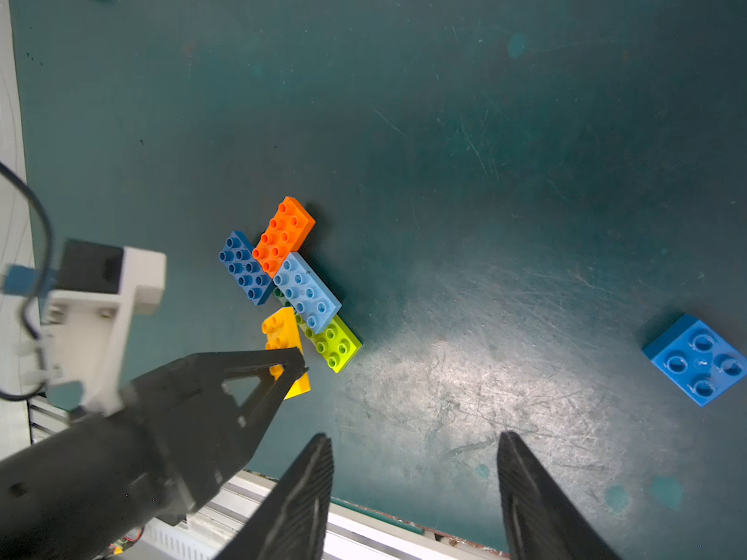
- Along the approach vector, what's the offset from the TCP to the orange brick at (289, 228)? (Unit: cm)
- About 20.2 centimeters, forward only.
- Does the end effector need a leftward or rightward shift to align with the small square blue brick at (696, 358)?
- Right, as far as I can tell.
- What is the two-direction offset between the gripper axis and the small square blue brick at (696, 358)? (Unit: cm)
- Shift 15.9 centimeters to the right and 2.5 centimeters down.
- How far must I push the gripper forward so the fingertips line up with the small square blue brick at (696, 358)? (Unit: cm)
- Roughly 7.3 centimeters ahead of the tips.
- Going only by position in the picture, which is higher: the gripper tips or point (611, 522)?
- The gripper tips are higher in the picture.
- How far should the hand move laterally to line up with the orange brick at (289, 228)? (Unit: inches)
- 4.0 inches to the left, approximately.
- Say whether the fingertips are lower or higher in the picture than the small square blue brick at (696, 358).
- The fingertips are lower in the picture.
